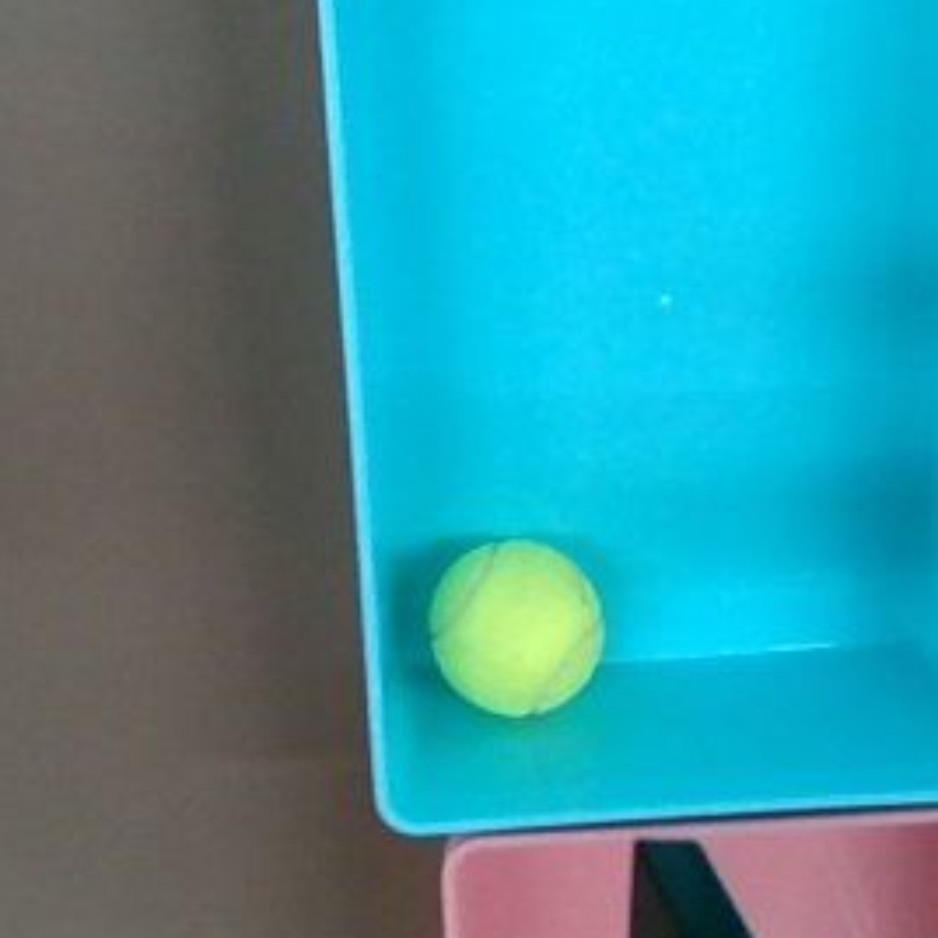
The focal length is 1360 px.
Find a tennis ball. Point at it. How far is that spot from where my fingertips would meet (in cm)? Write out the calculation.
Where the fingertips would meet: pixel (245, 869), depth ≈ 16.4 cm
Tennis ball: pixel (516, 617), depth ≈ 49.5 cm
Ahead = object depth − fingertip depth = 49.5 − 16.4 = 33.1 cm
Right of the fingertips ≈ 7.7 cm
Down from the fingertips ≈ 2.8 cm
Distance = √(ahead² + right² + down²) = √(33.1² + 7.7² + 2.8²) = 34.1 cm
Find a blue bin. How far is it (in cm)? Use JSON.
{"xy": [726, 127], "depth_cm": 50.3}
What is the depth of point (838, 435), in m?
0.531
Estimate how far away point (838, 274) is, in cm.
51.5
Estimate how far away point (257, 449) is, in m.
0.536
